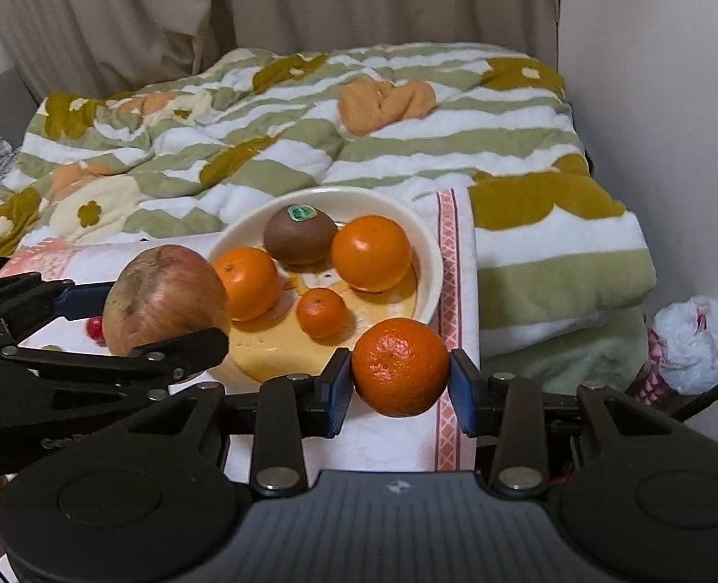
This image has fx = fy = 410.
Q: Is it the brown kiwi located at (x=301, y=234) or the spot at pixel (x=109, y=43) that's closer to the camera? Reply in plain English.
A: Pretty sure it's the brown kiwi located at (x=301, y=234).
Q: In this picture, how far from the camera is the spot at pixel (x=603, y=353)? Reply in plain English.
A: It's roughly 49.8 cm from the lens.
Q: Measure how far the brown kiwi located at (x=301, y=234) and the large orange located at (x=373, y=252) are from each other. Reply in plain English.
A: Around 6.7 cm.
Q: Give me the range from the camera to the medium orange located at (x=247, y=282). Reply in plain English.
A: Its depth is about 29.4 cm.
